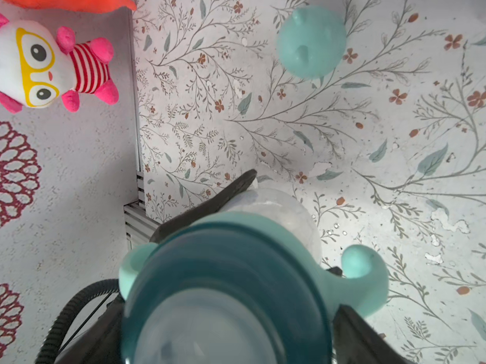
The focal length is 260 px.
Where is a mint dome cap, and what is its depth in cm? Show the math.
Pixel: (310, 40)
Opposite edges: (280, 28), (342, 56)
Apparent size = √((342 - 280)² + (56 - 28)²) = 68 px
True size ≈ 7.0 cm
Depth = focal length × true size / apparent size = 260 × 7.0 / 68 = 26.8 cm
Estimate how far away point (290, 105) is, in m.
0.330
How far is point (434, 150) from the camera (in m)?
0.245
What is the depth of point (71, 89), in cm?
45.6
